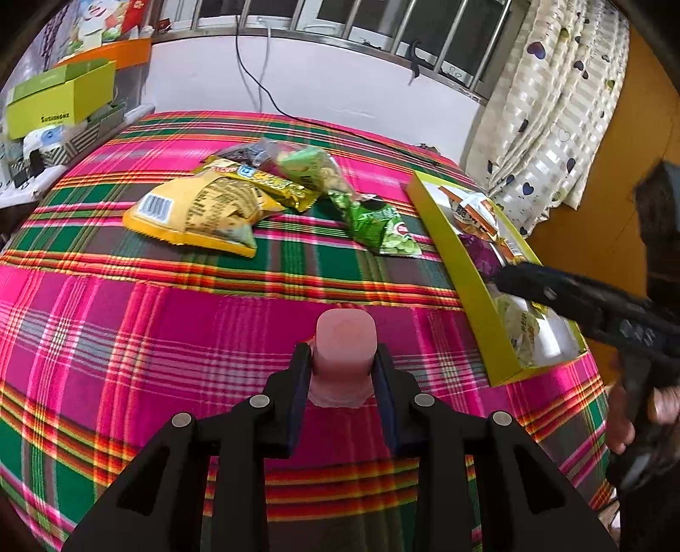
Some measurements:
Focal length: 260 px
I need the 3D location of the pink soft snack in the camera's coordinate frame (x right, y down, z forward). What is it in mm? Answer: (3, 21, 101)
camera frame is x right, y down, z forward. where is the yellow bar, in mm? Answer: (-61, -93, 226)
